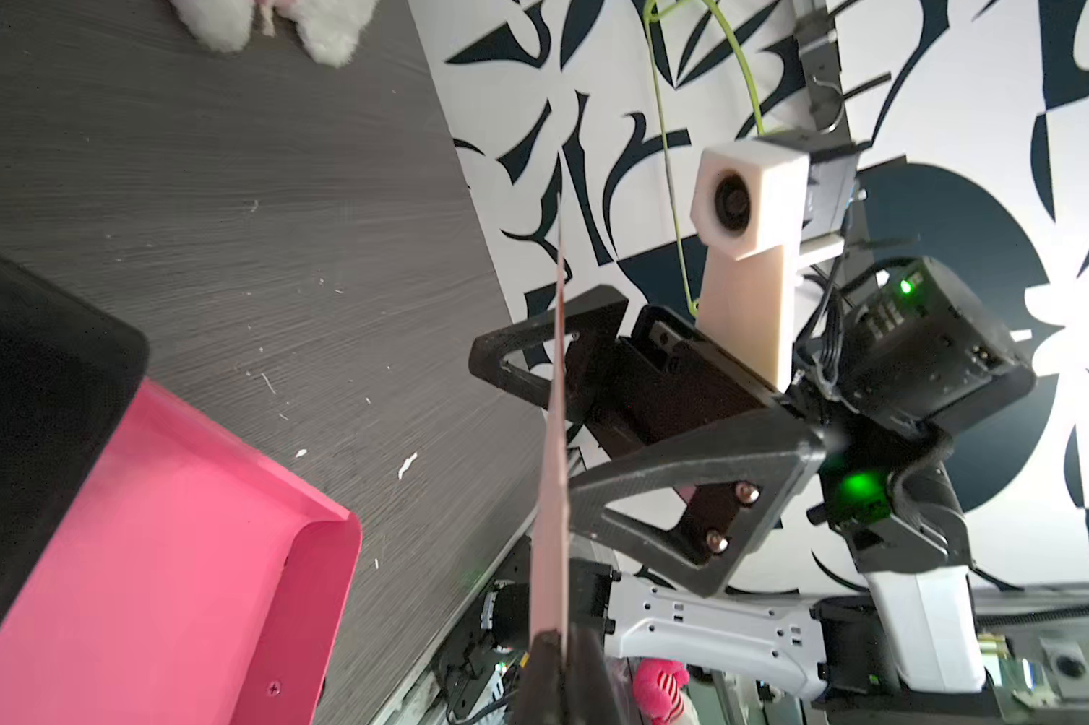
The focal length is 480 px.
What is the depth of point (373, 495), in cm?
44.6
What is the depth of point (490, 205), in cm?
74.2
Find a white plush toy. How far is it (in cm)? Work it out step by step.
Location: (328, 0)
Edge pixels: (180, 17), (371, 17)
Size in pixels = 371 - 180 = 191 px
Real size ≈ 15.8 cm
Distance from the camera = focal length * real size / size in pixels = 480 * 15.8 / 191 = 39.7 cm
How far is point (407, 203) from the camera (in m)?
0.57
